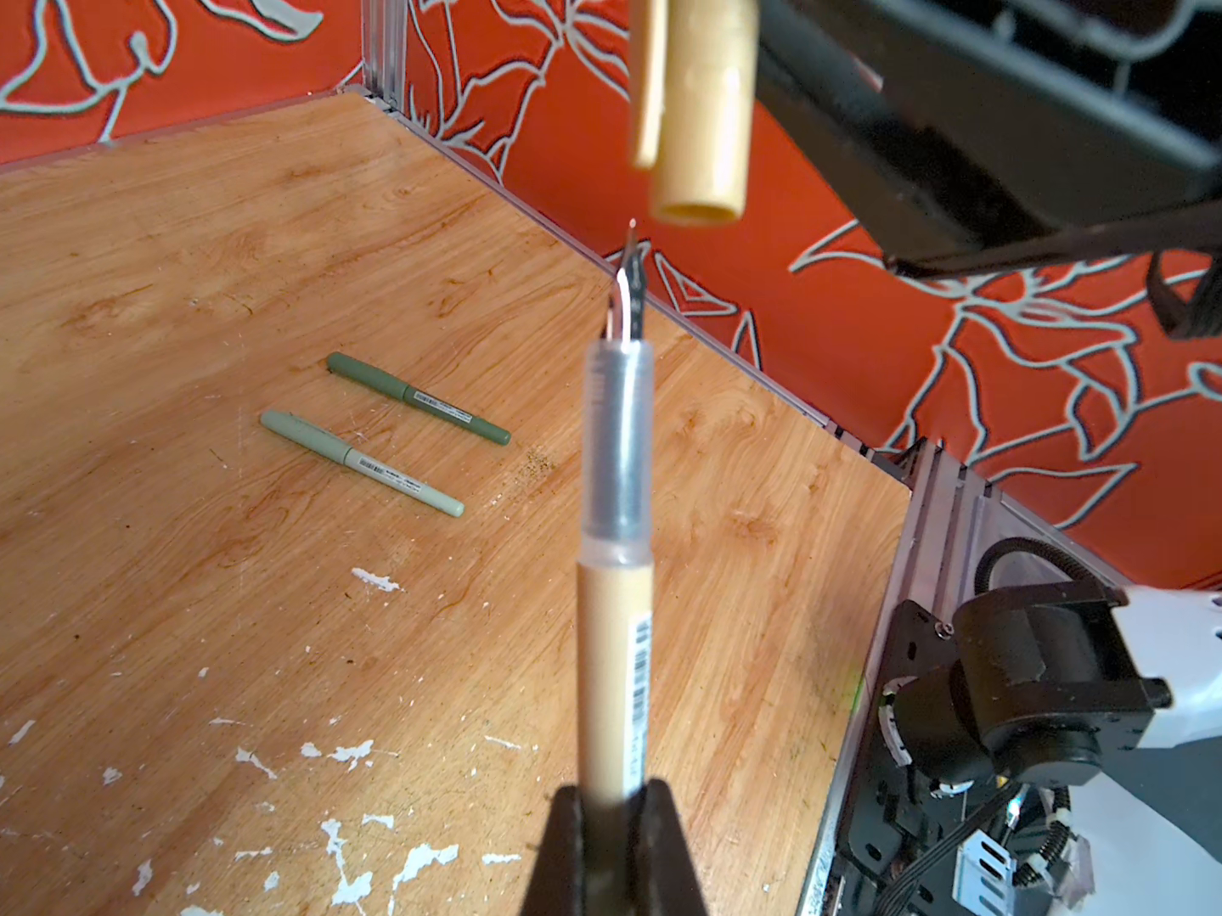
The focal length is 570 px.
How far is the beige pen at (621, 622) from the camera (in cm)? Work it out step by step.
Actual span ≈ 1.0 cm
Edge pixels: (577, 622), (650, 622)
Apparent span = 650 - 577 = 73 px
Depth = focal length × actual span / apparent span = 570 × 1.0 / 73 = 7.8 cm
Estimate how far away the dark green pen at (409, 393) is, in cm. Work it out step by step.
Actual span ≈ 14.0 cm
Edge pixels: (327, 358), (509, 436)
Apparent span = √((509 - 327)² + (436 - 358)²) = 198 px
Depth = focal length × actual span / apparent span = 570 × 14.0 / 198 = 40.3 cm
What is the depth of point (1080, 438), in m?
0.530
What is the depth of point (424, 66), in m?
0.663
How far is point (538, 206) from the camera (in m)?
0.684
